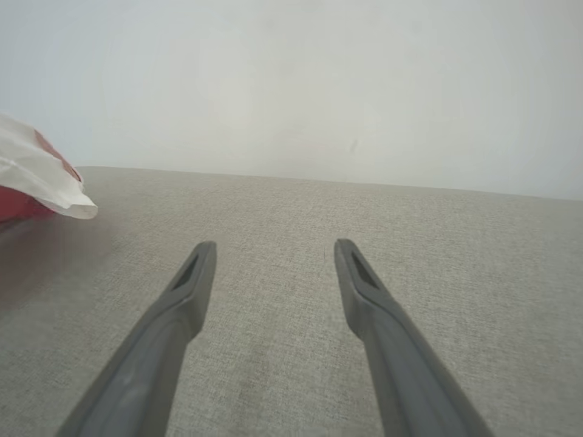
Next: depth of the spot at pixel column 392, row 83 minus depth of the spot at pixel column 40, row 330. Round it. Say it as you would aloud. Twenty-five centimetres.
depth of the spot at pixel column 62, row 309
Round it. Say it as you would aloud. Twenty centimetres.
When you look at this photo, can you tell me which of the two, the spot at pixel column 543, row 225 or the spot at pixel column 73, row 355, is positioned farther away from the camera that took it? The spot at pixel column 543, row 225.
